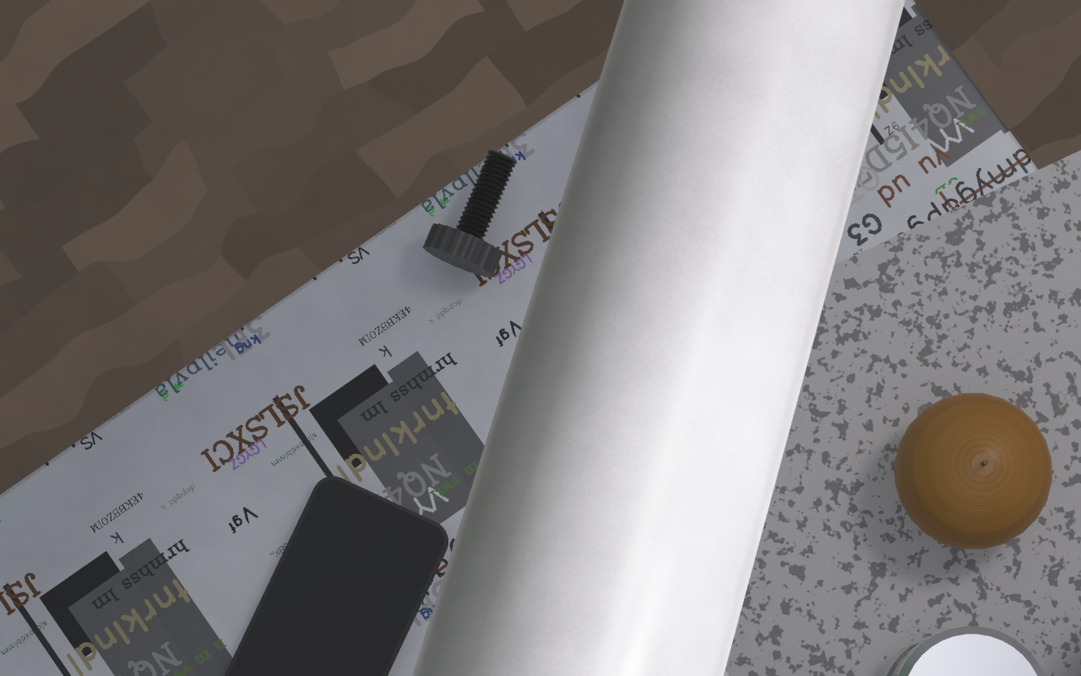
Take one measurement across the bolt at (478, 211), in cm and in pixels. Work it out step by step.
Physical span ≈ 6.2 cm
Endpoints: (455, 266), (504, 154)
Apparent span = √((504 - 455)² + (266 - 154)²) = 122 px
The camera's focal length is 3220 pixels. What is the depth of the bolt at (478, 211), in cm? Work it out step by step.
Distance from the camera = focal length · physical span / apparent span = 3220 · 6.2 / 122 = 163.6 cm
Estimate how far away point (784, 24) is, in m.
0.94
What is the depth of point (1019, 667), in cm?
150.1
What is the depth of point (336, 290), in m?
1.64
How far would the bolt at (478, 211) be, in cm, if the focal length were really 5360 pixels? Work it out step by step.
Distance from the camera = focal length · physical span / apparent span = 5360 · 6.2 / 122 = 272.4 cm
